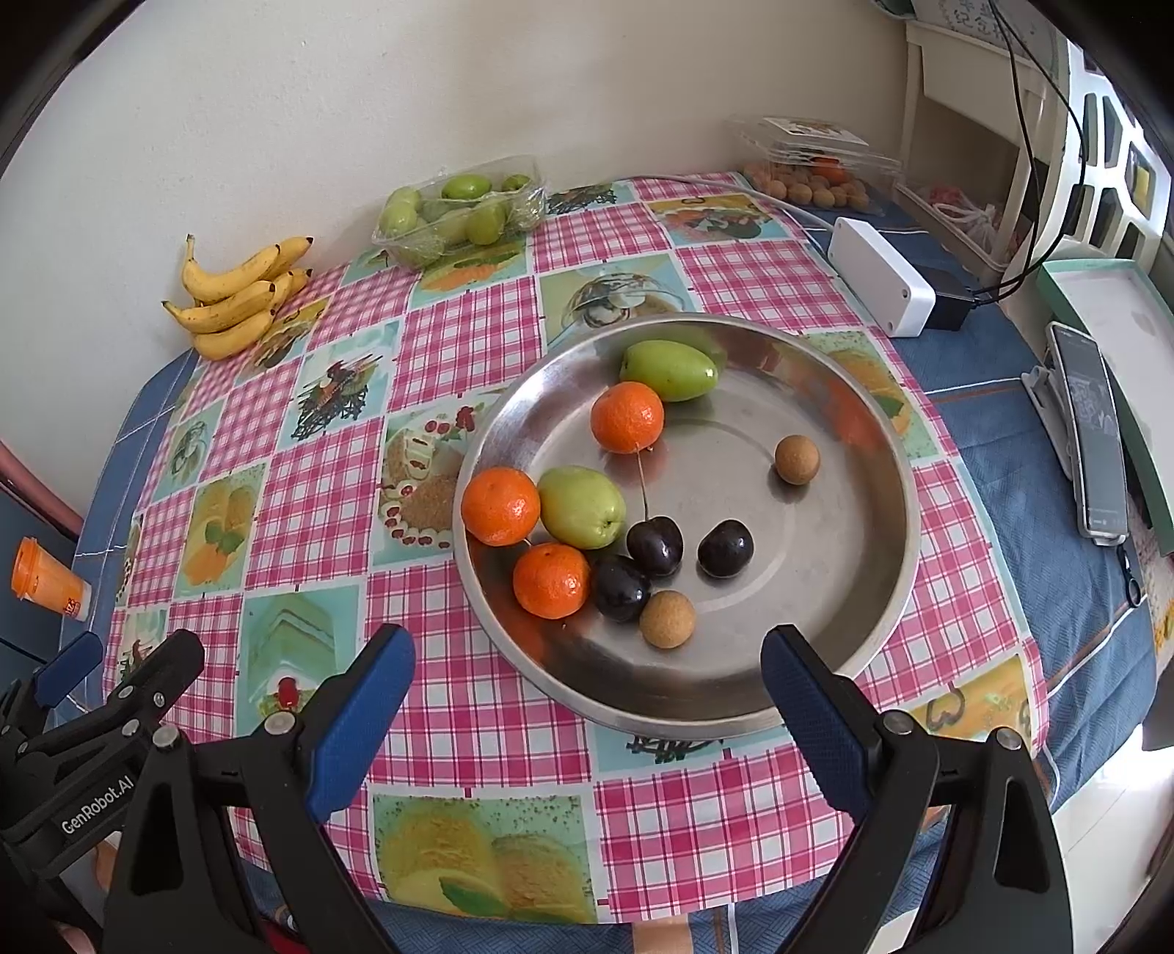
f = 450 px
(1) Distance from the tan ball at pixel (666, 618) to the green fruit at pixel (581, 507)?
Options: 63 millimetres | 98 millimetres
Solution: 63 millimetres
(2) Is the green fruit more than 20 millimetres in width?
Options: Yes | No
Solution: Yes
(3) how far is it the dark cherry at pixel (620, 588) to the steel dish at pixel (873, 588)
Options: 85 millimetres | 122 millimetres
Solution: 122 millimetres
